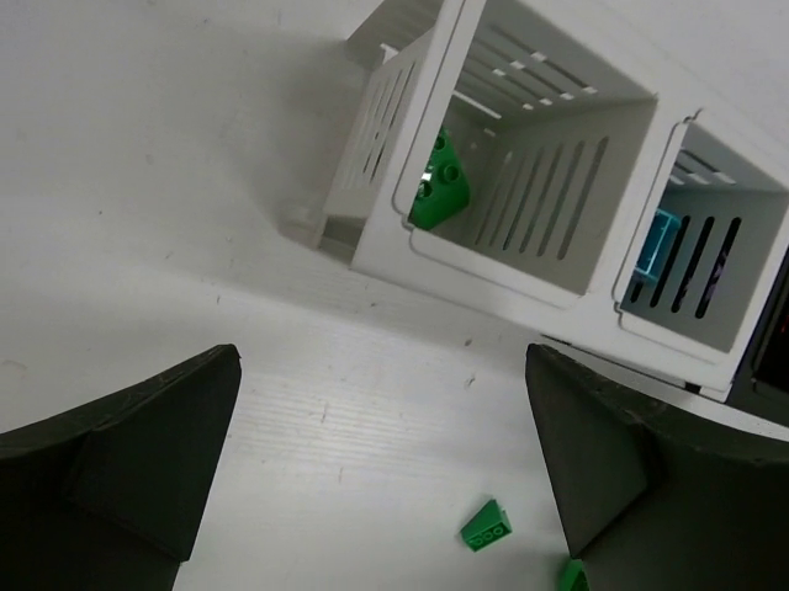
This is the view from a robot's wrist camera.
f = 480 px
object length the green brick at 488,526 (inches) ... 1.3
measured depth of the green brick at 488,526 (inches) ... 12.9
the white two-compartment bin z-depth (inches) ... 7.7
